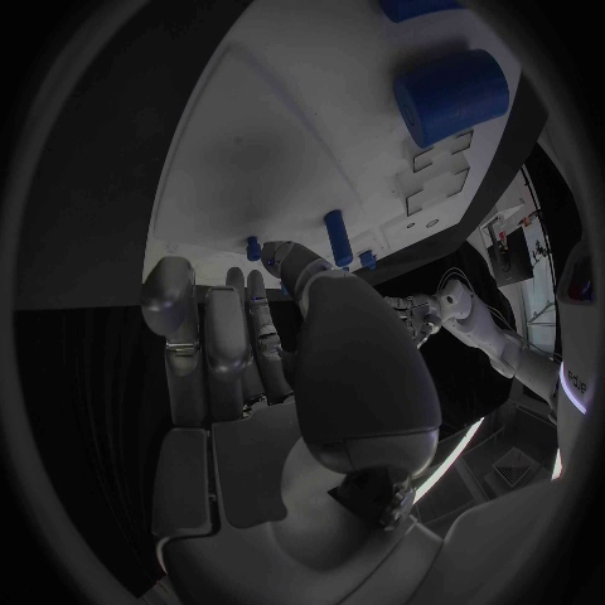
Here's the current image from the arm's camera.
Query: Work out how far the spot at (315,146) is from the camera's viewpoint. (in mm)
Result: 75 millimeters.
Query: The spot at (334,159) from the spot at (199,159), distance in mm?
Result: 78 millimeters.
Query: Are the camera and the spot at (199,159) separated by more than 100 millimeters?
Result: No.
